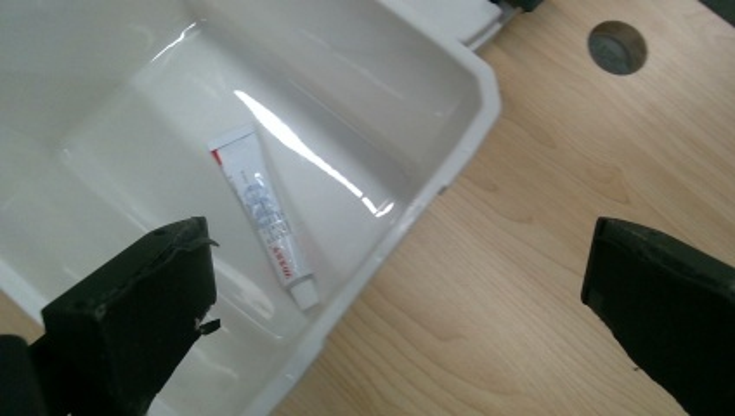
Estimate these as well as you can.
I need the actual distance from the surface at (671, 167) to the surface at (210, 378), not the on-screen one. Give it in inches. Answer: ~14.3 in
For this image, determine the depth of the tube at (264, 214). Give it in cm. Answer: ~26.0 cm
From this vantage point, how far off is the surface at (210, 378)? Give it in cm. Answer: ~23.9 cm
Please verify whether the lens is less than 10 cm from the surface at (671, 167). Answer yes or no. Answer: no
